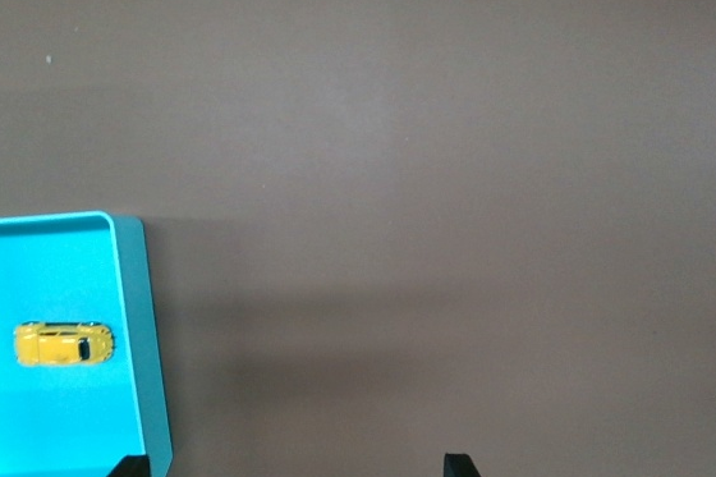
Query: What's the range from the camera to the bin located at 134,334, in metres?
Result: 0.492 m
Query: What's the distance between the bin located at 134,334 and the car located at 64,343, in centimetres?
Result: 11.5 cm
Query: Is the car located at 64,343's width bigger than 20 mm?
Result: yep
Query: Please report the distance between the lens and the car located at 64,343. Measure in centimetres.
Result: 54.6 cm
